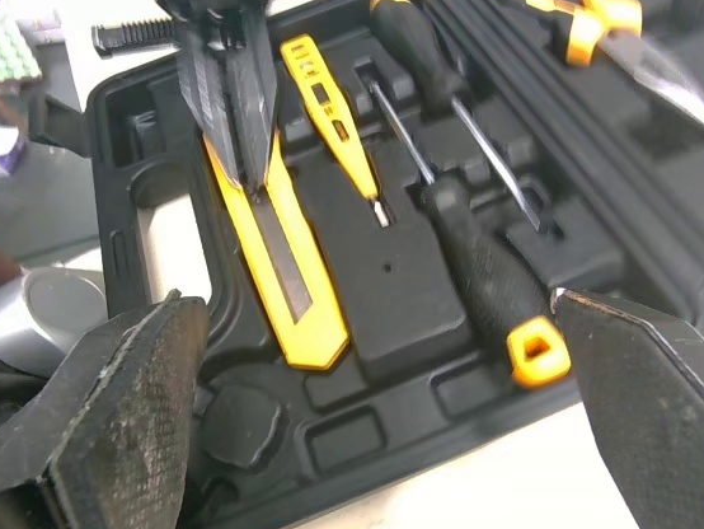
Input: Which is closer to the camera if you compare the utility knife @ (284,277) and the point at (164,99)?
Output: the utility knife @ (284,277)
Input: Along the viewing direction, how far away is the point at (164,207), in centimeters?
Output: 22.6 centimeters
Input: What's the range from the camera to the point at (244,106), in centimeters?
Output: 21.6 centimeters
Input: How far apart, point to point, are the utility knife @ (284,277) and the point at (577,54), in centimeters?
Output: 16.4 centimeters
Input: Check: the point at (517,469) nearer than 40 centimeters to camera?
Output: yes
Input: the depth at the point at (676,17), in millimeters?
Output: 231 millimeters
